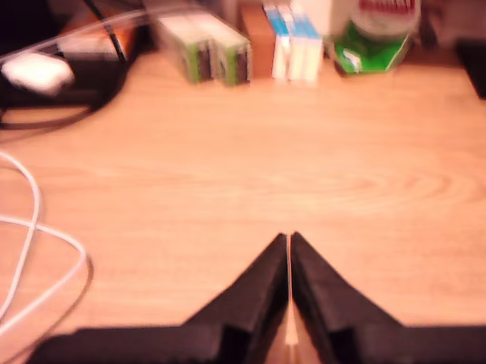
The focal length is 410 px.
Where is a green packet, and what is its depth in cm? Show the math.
Location: (357, 54)
Opposite edges: (330, 43), (400, 60)
Size in pixels = sqrt((400 - 330)**2 + (60 - 43)**2) = 72 px
Physical size ~ 9.4 cm
Depth = focal length * physical size / size in pixels = 410 * 9.4 / 72 = 53.5 cm
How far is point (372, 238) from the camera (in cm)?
28.8
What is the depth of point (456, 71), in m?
0.526
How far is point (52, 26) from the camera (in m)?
0.521
